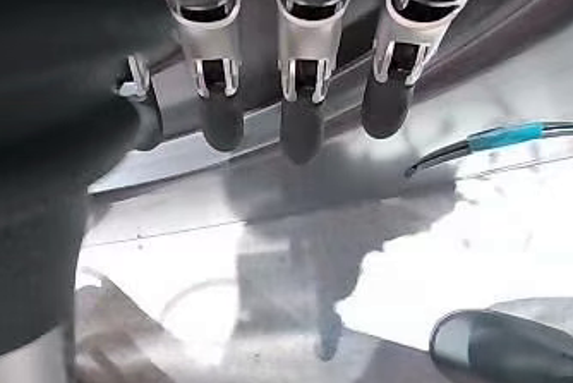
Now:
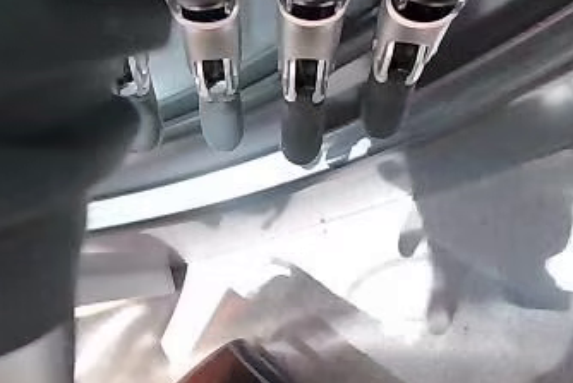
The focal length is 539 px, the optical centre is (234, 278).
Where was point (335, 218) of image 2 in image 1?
[152, 235]
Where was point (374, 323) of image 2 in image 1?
[177, 344]
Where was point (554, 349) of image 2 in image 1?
[328, 381]
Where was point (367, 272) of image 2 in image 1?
[180, 293]
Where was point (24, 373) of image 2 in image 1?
on the gripper
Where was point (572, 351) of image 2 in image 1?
out of view
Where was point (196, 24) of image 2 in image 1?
on the gripper
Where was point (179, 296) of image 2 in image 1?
out of view
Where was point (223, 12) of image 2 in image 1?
on the gripper
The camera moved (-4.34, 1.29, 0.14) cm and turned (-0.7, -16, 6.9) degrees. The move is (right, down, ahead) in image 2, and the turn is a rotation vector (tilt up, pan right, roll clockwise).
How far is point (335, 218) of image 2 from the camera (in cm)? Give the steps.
In image 1: (152, 235)
Lens distortion: small
Corrected for the turn = (152, 235) rotated by (0.7, 16, -6.9) degrees = (298, 230)
Shift in x = 298 - 335 = -37 px
Pixels from centre = 298 - 234 = 64 px
Depth = (focal length * move right - pixels from centre * move ahead) / shift = (539 * (-4.34) - 64 * 0.14) / (-37) = (-2339.26 - 8.96) / (-37) = -2348.22 / (-37) = 63.5 cm
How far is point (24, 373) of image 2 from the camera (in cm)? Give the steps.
In image 1: it moves with the camera, so can't triangulate
Depth ~ 8.8 cm
